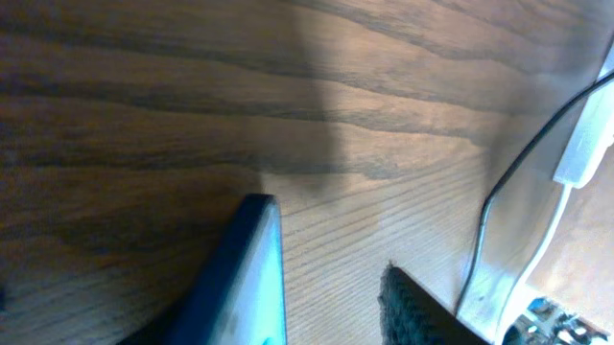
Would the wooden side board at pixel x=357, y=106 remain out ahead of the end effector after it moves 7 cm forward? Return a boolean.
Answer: false
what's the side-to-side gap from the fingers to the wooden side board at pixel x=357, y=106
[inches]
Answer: I'd say 0.7 in right.
